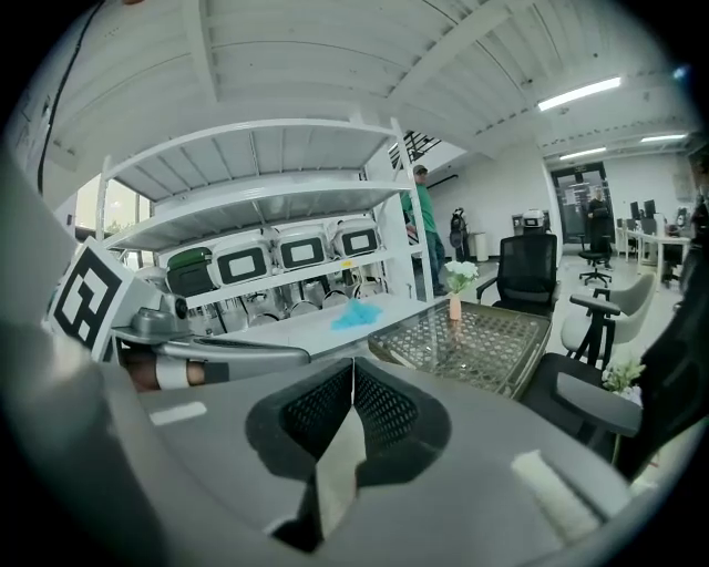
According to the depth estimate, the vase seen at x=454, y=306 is 29.5 in from the camera.
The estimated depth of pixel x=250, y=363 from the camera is 3.6 in.
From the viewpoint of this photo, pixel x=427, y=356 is 22.3 in away.
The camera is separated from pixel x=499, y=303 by 45.4 in.
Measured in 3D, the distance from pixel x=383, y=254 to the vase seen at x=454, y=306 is 18.6 in.
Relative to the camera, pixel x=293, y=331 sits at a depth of 40.4 in.
